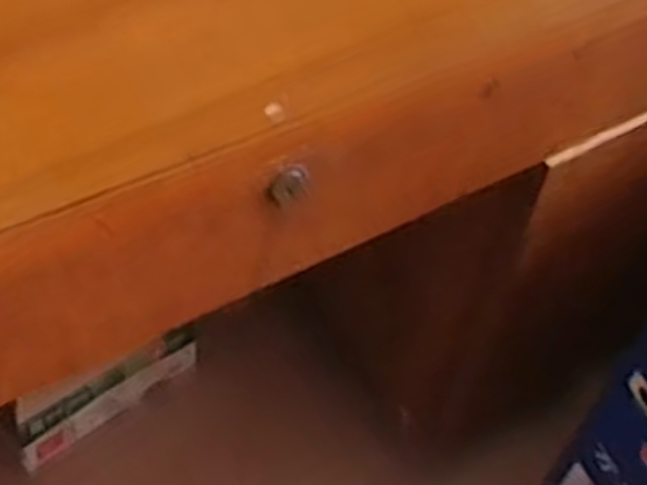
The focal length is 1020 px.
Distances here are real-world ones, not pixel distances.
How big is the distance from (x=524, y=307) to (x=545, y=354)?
0.056m

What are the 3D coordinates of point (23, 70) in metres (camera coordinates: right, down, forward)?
(-0.122, -0.070, 0.415)

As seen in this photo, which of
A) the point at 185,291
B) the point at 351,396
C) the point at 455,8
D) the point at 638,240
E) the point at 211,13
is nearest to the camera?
the point at 211,13

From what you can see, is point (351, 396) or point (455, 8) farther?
point (351, 396)

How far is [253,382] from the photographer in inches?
49.64

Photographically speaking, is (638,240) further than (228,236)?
Yes

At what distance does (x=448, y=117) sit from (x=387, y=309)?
1.391 ft

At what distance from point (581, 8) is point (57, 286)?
36.2 cm

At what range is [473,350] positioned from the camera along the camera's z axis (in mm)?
1012

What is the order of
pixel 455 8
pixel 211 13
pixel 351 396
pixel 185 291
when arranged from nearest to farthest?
pixel 211 13
pixel 455 8
pixel 185 291
pixel 351 396

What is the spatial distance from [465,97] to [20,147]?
11.79 inches

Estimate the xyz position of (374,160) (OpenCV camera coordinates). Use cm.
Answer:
(3.1, -5.0, 64.3)

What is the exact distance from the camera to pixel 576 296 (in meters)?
0.934

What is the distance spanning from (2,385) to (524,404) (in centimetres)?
58.4

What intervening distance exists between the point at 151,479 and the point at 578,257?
1.941 feet

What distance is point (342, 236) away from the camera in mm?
677

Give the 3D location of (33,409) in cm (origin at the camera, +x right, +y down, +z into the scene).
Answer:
(-33.6, 19.4, 115.9)

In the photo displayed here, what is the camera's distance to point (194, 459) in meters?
1.241

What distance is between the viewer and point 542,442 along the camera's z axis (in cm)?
104.6

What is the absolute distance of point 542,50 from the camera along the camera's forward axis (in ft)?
2.140

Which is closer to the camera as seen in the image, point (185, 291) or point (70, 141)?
point (70, 141)

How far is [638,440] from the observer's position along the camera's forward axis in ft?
2.705

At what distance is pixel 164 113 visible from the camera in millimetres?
482
